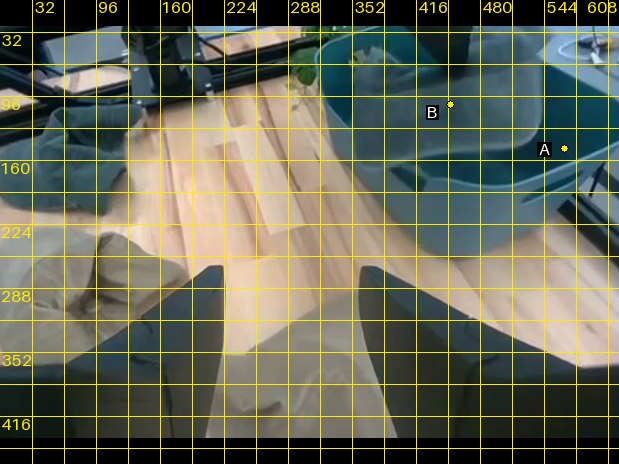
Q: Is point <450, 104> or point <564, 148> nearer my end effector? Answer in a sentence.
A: Considering point <450, 104> and point <564, 148>, the one nearest the gripper tips turns out to be point <450, 104>.
